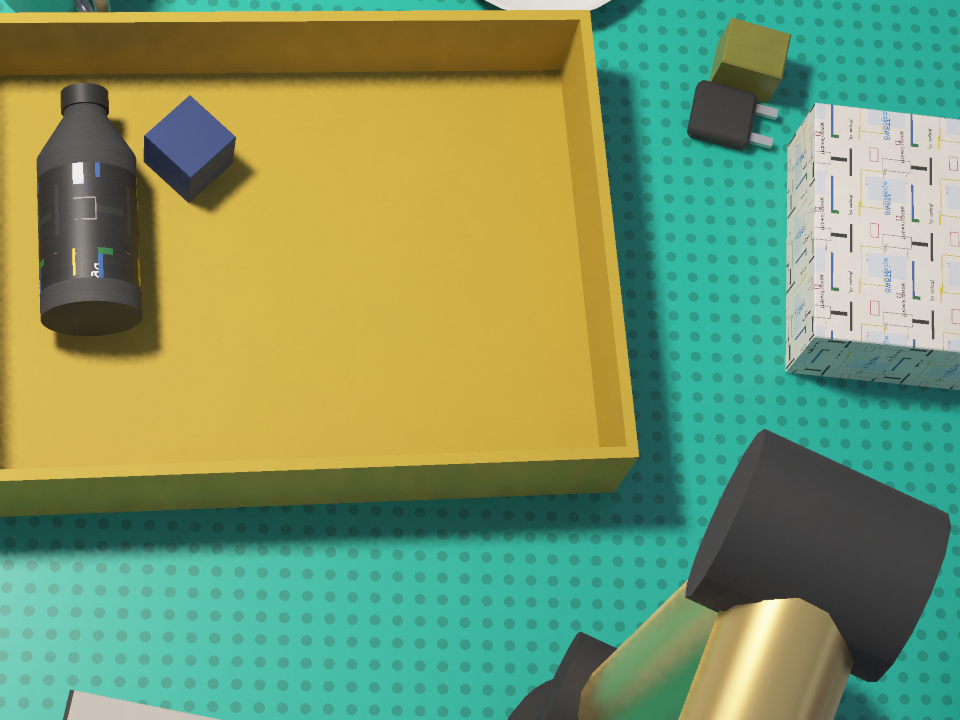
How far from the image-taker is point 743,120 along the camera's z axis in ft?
5.15

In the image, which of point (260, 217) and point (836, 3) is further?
point (836, 3)

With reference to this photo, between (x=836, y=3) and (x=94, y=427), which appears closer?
(x=94, y=427)

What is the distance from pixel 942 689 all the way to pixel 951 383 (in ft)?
0.66

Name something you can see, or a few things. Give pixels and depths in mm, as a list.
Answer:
- block (751,58): 1559 mm
- plug (727,116): 1570 mm

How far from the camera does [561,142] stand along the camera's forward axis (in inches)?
61.37

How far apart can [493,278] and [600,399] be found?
108mm

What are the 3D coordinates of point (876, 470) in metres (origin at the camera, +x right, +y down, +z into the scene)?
(0.255, 0.071, 1.517)

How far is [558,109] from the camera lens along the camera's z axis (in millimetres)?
1567

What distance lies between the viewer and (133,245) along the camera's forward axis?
1.44 m

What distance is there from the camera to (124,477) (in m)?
1.37

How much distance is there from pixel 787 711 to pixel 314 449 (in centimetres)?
63.3

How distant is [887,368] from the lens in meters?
1.51

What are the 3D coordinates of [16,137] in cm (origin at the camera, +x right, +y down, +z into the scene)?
(-29.5, -14.2, 150.3)

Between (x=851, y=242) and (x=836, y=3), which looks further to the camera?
(x=836, y=3)

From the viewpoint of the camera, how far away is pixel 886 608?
876mm

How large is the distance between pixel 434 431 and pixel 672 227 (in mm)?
217

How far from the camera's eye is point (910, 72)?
1.62 metres
